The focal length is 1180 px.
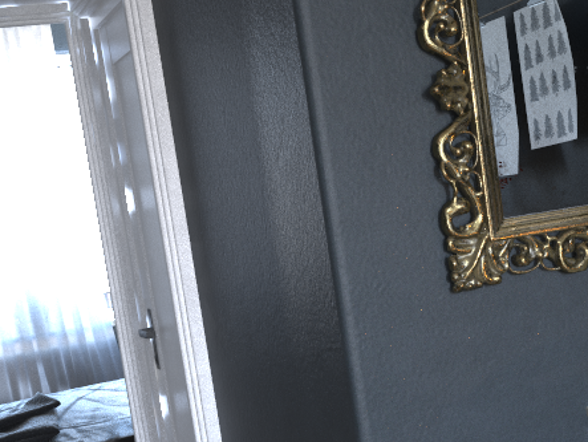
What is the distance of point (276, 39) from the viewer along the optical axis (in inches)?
91.8

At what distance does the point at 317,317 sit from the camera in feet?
7.70

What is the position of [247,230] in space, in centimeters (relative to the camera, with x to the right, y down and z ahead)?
(-11, 2, 272)

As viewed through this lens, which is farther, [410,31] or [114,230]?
[114,230]

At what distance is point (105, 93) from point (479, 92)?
206 centimetres

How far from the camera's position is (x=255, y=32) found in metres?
2.45

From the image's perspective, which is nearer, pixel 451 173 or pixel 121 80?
pixel 451 173

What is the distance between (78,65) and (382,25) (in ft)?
6.85

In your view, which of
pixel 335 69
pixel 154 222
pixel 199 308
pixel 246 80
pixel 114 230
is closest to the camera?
pixel 335 69

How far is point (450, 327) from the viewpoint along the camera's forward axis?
228cm

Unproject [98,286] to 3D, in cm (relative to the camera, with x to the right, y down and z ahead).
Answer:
(-126, 43, 774)

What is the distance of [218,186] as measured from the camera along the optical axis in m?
2.89

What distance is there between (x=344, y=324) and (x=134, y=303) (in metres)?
2.03

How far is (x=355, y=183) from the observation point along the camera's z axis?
223 cm

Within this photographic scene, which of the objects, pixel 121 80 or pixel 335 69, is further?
pixel 121 80

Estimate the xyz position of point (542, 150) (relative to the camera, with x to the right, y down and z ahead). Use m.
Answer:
(0.49, -0.14, 2.34)

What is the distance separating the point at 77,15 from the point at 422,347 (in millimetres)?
2297

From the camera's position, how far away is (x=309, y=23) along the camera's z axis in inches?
86.9

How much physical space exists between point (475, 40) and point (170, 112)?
1166mm

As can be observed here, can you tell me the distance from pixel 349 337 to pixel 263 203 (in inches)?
18.5

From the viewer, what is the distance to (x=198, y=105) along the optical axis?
9.68ft

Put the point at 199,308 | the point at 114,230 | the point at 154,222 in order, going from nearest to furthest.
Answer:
the point at 199,308
the point at 154,222
the point at 114,230

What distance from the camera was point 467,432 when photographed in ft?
7.52
